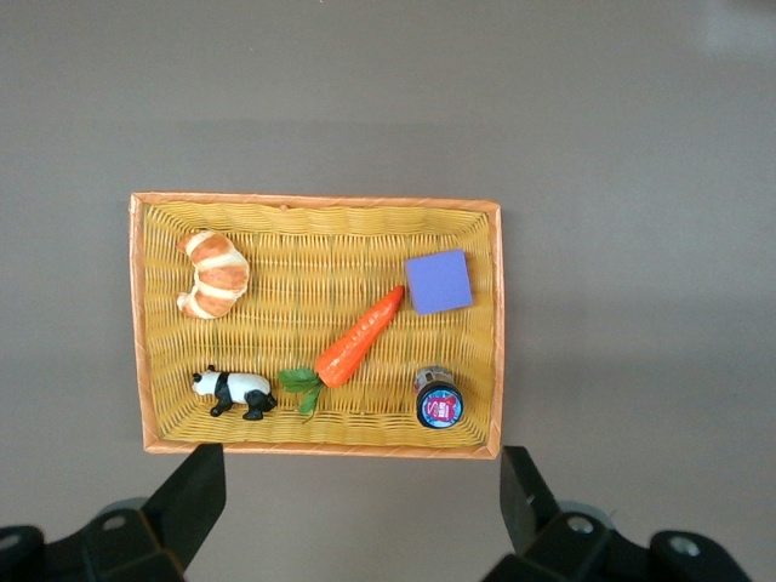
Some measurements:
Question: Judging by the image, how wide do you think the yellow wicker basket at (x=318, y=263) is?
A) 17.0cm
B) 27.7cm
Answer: B) 27.7cm

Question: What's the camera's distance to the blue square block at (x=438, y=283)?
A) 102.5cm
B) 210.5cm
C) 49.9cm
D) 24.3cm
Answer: C) 49.9cm

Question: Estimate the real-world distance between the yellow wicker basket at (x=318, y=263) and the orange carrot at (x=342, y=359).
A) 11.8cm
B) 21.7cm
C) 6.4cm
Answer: A) 11.8cm

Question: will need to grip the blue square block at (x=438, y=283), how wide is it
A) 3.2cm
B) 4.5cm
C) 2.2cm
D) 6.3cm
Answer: D) 6.3cm

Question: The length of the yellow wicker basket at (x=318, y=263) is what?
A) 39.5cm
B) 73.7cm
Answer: A) 39.5cm

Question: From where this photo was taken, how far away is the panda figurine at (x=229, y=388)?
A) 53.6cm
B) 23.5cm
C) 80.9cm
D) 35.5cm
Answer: A) 53.6cm

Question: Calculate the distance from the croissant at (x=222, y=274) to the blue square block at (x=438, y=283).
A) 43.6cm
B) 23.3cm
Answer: B) 23.3cm

